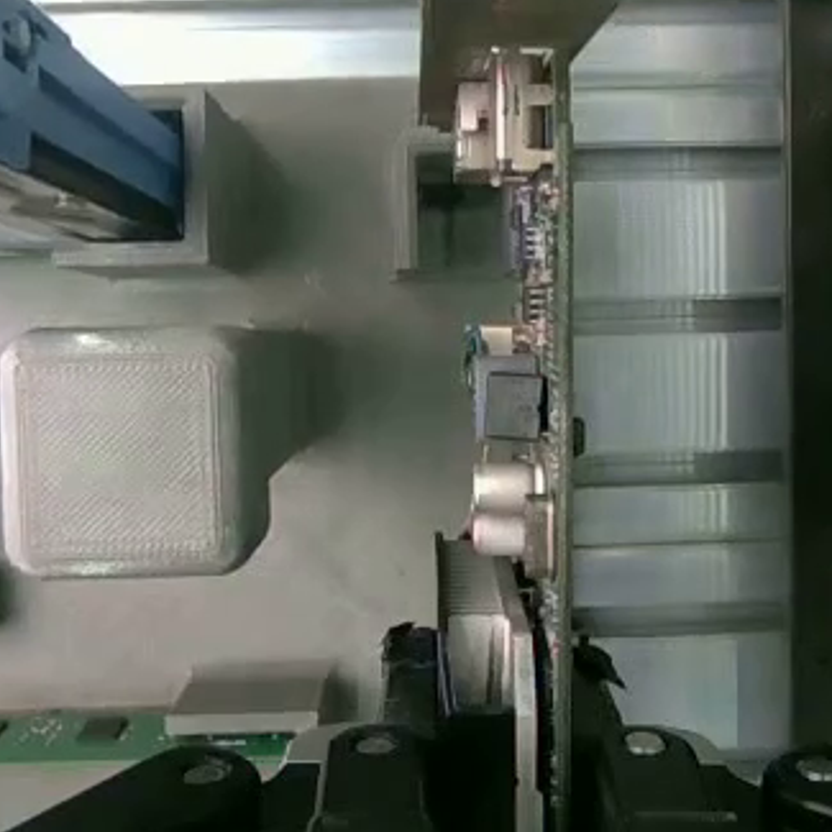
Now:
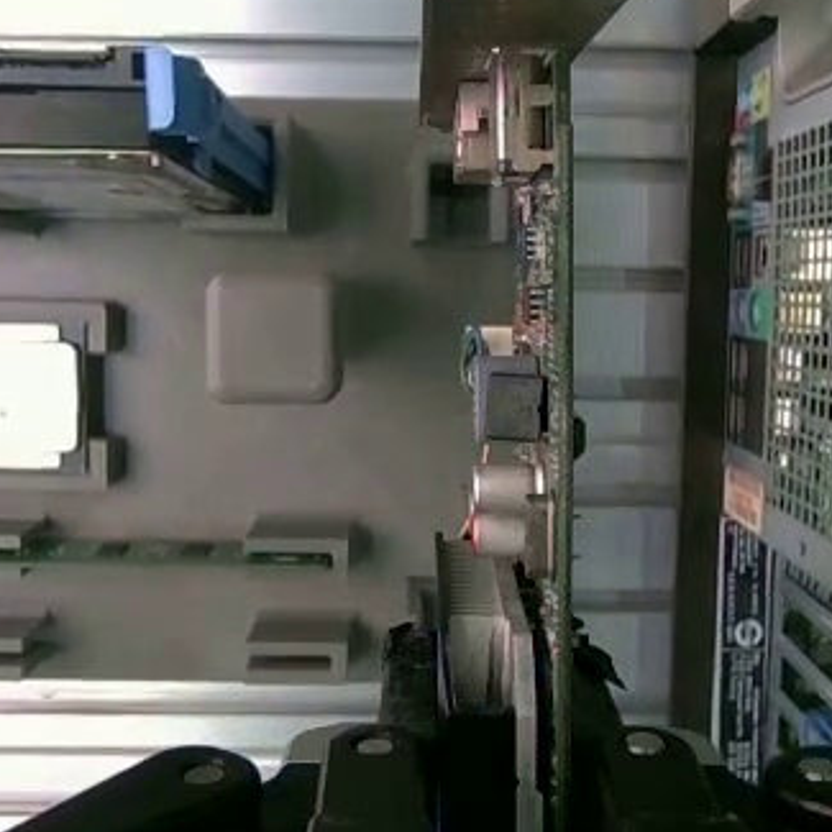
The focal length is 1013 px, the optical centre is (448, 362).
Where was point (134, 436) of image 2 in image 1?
[11, 564]
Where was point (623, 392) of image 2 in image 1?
[697, 472]
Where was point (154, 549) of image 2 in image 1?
[41, 730]
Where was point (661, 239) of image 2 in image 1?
[745, 256]
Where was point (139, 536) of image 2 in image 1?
[23, 706]
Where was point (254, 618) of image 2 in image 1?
hidden
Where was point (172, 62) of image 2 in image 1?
out of view
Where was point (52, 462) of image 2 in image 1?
out of view
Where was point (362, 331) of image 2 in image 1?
[329, 398]
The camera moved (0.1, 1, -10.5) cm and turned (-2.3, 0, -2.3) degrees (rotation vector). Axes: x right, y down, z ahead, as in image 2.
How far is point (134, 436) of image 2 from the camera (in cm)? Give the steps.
Same point in image 1: (11, 564)
Lens distortion: small
Without the rotation = (11, 564) rotated by (2.3, 0, 2.3) degrees = (7, 505)
Shift in x = 7 - 134 = -127 px
Pixels from centre = 7 - 448 = -441 px
Depth = (focal length * move right - pixels from centre * move ahead) / shift = (1013 * 0.1 - (-441) * (-10.5)) / (-127) = (101.3 - 4630.5) / (-127) = -4529.2 / (-127) = 35.7 cm
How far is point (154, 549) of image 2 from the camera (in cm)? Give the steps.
Same point in image 1: (41, 730)
Lens distortion: small
Without the rotation = (41, 730) rotated by (2.3, 0, 2.3) degrees = (33, 668)
Shift in x = 33 - 154 = -121 px
Pixels from centre = 33 - 448 = -415 px
Depth = (focal length * move right - pixels from centre * move ahead) / shift = (1013 * 0.1 - (-415) * (-10.5)) / (-121) = (101.3 - 4357.5) / (-121) = -4256.2 / (-121) = 35.2 cm
